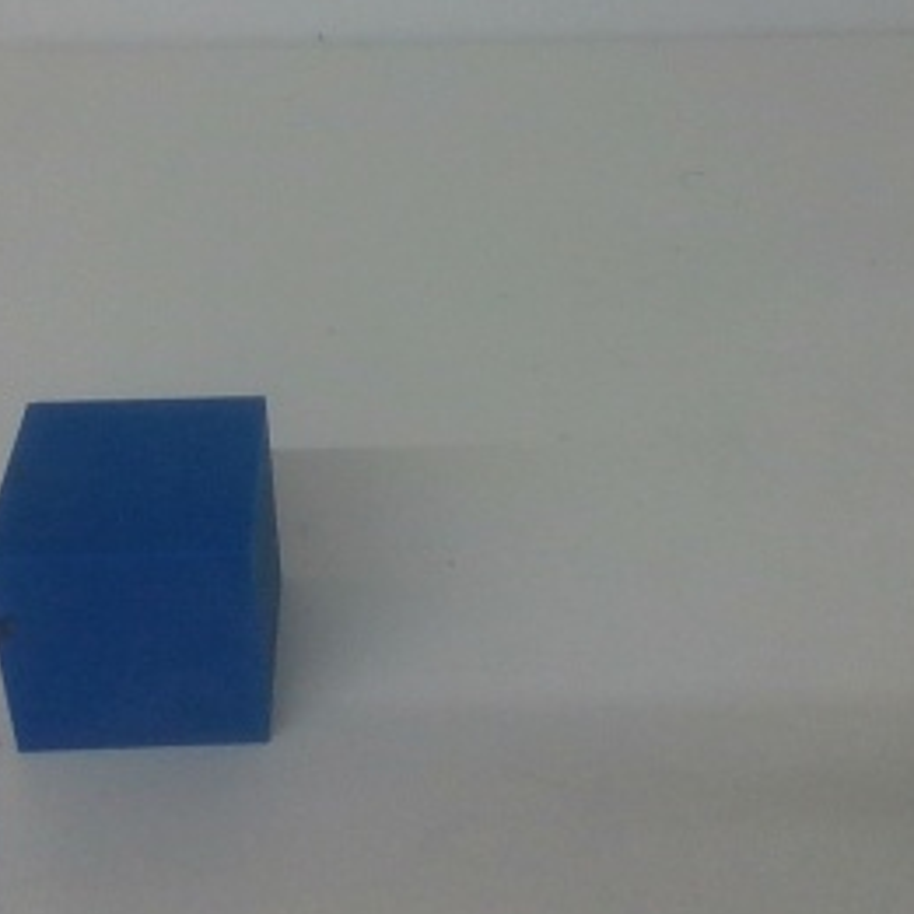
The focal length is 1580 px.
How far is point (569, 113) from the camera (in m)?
0.576
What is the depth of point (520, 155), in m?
0.549
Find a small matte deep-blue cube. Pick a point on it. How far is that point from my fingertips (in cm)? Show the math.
Where the fingertips would meet: pixel (490, 699), depth ≈ 11.9 cm
Small matte deep-blue cube: pixel (131, 576), depth ≈ 30.0 cm
Ahead = object depth - fingertip depth = 30.0 - 11.9 = 18.1 cm
Right of the fingertips ≈ -6.2 cm
Down from the fingertips ≈ 2.0 cm
Straight-line distance = sqrt(ahead^2 + right^2 + down^2) = sqrt(18.1^2 + (-6.2)^2 + 2.0^2) = 19.2 cm
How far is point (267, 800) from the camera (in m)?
0.310
